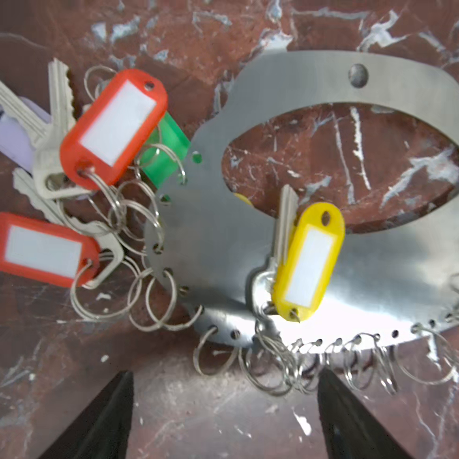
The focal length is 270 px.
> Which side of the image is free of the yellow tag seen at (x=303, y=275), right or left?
left
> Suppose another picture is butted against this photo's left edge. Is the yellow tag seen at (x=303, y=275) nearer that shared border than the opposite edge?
no
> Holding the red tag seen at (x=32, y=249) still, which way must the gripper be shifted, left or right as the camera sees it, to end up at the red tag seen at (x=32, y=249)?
left
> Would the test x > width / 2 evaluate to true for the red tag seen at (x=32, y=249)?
no
